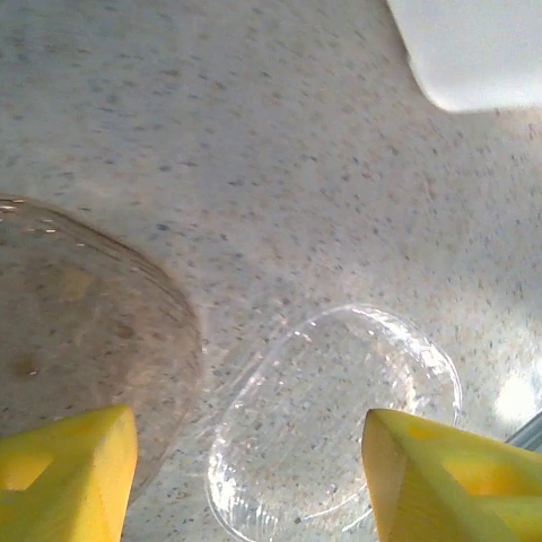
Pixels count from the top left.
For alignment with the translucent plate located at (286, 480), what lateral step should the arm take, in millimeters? Right: 22 mm.
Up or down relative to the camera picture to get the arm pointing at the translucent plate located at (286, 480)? Down.
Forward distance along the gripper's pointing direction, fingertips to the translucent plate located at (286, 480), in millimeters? 103 mm.
